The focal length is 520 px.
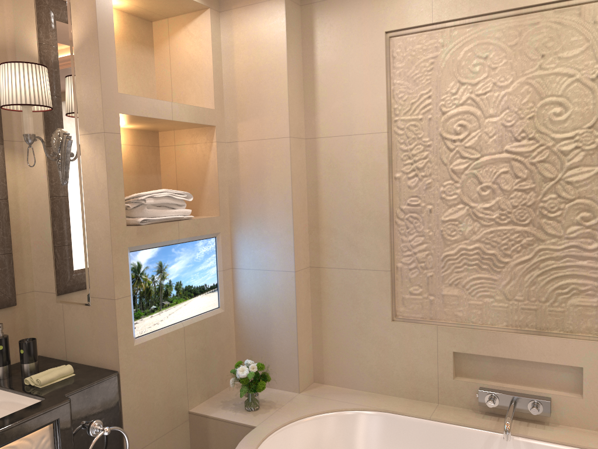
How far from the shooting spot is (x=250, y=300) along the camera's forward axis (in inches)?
103

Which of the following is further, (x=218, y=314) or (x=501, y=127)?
(x=218, y=314)

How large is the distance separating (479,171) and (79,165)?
5.38 ft

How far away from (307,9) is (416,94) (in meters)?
0.69

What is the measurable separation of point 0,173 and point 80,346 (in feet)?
2.50

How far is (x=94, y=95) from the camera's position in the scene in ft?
6.43

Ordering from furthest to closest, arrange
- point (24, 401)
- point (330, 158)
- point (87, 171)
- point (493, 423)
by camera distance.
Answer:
point (330, 158) → point (493, 423) → point (87, 171) → point (24, 401)

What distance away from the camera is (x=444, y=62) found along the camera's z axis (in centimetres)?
224

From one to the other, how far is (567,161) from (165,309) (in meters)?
1.77

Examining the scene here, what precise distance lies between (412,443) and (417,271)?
74 cm

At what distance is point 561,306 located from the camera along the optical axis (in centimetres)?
210

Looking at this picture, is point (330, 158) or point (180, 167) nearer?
point (330, 158)

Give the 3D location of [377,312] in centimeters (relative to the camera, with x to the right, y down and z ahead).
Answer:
(37, 42, 246)

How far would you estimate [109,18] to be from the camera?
1.97 metres

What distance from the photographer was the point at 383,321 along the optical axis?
2.45 m

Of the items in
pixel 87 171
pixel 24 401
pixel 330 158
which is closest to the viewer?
pixel 24 401

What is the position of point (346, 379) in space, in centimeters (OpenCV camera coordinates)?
(24, 77, 257)

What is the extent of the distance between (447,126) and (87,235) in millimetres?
1570

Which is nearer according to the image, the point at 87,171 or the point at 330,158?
the point at 87,171

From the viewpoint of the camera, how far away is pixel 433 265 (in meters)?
2.34

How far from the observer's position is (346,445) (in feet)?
7.56

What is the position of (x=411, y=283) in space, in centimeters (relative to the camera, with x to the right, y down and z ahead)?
(52, 27, 240)

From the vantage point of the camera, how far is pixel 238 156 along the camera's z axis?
8.48ft
